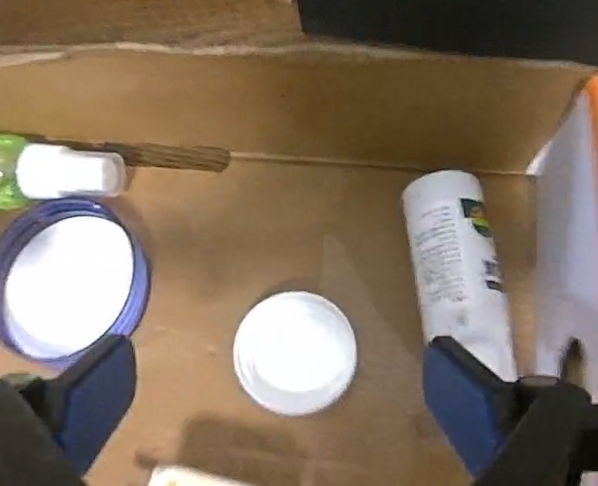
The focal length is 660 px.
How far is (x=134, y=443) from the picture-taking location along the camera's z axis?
0.228 meters

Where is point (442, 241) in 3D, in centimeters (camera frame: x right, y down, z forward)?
(4.7, 0.0, 21.3)

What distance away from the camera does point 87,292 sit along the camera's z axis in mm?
245

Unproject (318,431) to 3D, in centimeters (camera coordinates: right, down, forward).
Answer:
(0.7, 6.5, 22.2)

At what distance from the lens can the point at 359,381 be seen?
226 millimetres

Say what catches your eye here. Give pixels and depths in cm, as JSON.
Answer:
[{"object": "white cap", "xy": [296, 354], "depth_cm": 21.7}, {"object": "white tube", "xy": [457, 262], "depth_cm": 20.9}]

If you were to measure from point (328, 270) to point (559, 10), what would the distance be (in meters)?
0.141

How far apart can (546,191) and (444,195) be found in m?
0.041

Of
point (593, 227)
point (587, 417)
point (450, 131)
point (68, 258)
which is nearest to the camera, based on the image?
point (587, 417)

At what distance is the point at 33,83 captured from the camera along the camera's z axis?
9.43 inches

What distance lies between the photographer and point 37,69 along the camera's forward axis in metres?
0.232

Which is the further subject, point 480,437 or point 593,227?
point 593,227

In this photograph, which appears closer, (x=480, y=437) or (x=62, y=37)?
(x=480, y=437)

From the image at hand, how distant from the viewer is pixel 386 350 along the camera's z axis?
23.0cm

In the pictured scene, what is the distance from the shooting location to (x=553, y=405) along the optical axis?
88 mm

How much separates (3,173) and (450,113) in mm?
178

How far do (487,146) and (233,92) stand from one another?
0.309ft

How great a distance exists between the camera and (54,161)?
0.817 ft
